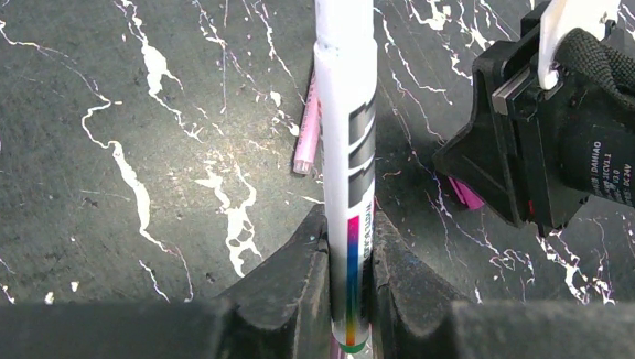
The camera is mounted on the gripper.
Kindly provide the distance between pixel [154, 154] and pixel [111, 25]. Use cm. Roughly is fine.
Best guess: 7 cm.
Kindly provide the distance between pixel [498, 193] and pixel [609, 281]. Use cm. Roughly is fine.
Best guess: 16 cm.
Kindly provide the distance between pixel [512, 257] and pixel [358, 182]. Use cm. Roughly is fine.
Best guess: 27 cm.
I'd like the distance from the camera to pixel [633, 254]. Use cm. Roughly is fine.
I'd estimate 35 cm.
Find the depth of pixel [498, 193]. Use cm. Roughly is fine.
26 cm, roughly.
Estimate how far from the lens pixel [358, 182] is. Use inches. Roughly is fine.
Looks like 3 in.
